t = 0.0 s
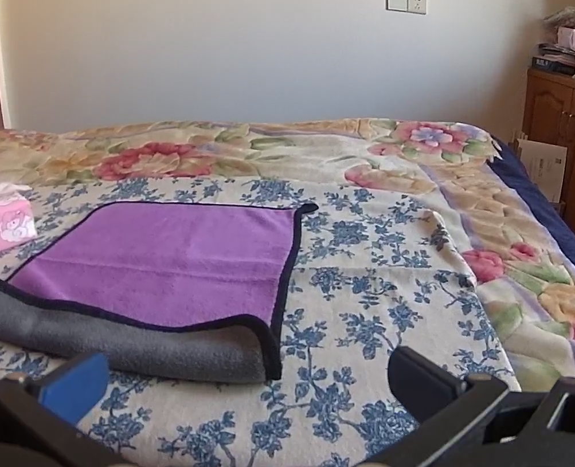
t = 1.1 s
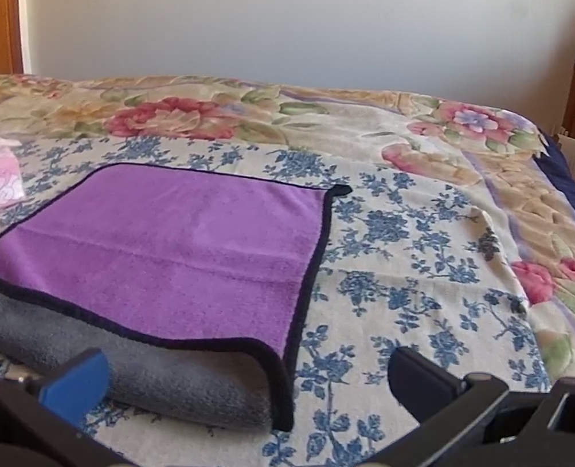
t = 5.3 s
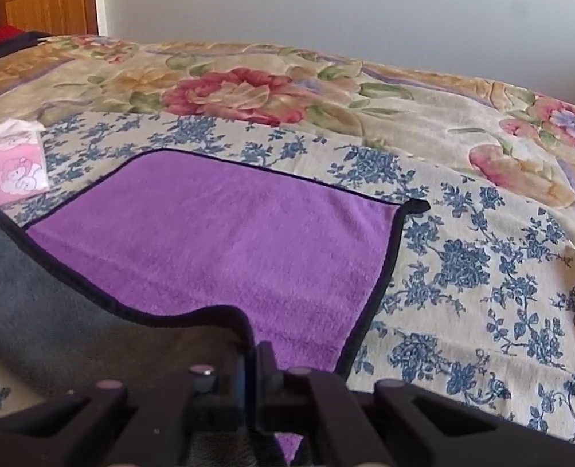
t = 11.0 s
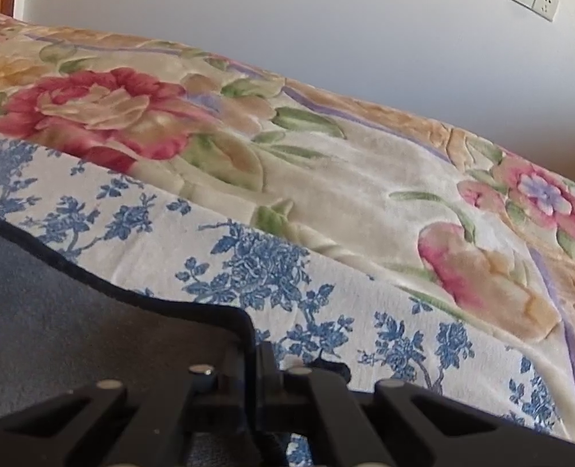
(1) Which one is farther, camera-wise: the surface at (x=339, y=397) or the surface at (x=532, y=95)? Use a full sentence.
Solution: From the camera's viewpoint, the farther of the surface at (x=339, y=397) and the surface at (x=532, y=95) is the surface at (x=532, y=95).
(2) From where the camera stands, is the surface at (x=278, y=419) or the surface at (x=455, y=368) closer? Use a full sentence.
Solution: Comparing the surface at (x=278, y=419) and the surface at (x=455, y=368), the smaller distance from the camera belongs to the surface at (x=278, y=419).
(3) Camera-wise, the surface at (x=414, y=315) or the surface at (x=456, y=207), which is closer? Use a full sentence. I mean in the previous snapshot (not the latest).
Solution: Looking at the surface at (x=414, y=315) and the surface at (x=456, y=207), the camera sits closer to the surface at (x=414, y=315).
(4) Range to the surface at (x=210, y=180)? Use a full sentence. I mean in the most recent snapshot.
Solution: The range from the camera to the surface at (x=210, y=180) is 0.385 m.
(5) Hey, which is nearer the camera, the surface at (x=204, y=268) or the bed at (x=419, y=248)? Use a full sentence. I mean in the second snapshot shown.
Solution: Of the surface at (x=204, y=268) and the bed at (x=419, y=248), nearest the camera position is the surface at (x=204, y=268).
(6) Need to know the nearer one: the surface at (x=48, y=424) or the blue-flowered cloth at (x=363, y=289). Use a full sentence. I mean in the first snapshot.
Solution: Of the surface at (x=48, y=424) and the blue-flowered cloth at (x=363, y=289), the shallower in depth is the surface at (x=48, y=424).
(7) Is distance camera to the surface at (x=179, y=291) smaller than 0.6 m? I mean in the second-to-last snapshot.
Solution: yes
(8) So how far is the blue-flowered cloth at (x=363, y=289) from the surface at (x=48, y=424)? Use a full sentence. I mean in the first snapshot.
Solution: Measured point to point, the blue-flowered cloth at (x=363, y=289) and the surface at (x=48, y=424) are 0.347 m apart.
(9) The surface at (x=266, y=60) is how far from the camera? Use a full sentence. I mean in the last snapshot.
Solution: From where the picture was taken, the surface at (x=266, y=60) is about 1.356 m away.
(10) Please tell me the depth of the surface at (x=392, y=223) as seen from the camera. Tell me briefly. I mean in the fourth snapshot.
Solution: The depth of the surface at (x=392, y=223) is 0.388 m.
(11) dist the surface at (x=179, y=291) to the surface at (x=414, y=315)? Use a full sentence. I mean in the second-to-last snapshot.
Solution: The straight-line distance between the surface at (x=179, y=291) and the surface at (x=414, y=315) is 0.159 m.
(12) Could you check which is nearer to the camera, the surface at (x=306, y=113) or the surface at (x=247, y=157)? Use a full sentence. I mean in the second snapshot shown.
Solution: Looking at the surface at (x=306, y=113) and the surface at (x=247, y=157), the camera sits closer to the surface at (x=247, y=157).
